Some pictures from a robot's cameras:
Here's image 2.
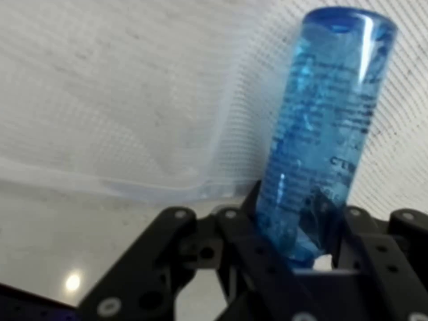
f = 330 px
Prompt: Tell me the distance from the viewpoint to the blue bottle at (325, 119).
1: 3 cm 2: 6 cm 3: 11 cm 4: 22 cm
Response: 3

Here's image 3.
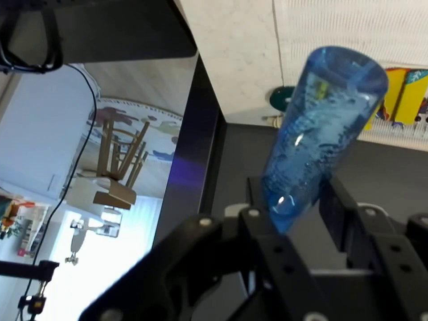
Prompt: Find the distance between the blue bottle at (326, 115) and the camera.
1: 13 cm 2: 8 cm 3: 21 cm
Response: 1

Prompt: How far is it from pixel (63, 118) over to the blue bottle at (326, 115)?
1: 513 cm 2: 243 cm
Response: 2

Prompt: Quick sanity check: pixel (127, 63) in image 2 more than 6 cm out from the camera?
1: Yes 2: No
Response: 1

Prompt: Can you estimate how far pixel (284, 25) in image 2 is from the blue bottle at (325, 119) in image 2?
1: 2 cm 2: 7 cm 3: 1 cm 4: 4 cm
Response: 4

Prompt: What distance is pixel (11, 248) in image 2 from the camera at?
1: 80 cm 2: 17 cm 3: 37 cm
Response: 2

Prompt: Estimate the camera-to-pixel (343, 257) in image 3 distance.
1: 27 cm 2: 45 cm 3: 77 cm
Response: 2

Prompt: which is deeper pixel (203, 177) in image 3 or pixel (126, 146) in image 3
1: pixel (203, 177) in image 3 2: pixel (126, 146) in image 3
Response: 2

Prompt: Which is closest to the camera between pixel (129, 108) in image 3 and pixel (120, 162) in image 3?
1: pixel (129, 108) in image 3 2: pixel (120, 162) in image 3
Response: 1

